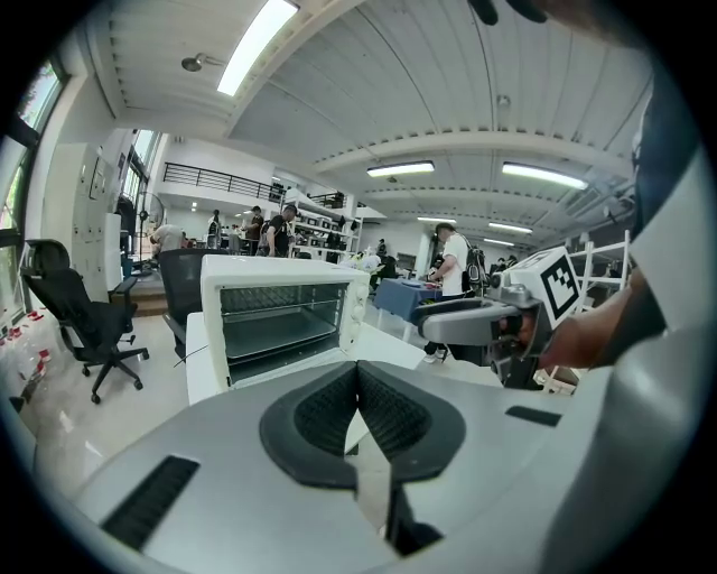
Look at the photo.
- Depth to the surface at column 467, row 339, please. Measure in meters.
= 0.15
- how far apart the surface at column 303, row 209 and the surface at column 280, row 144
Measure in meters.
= 1.32
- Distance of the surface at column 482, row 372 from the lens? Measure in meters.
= 1.62
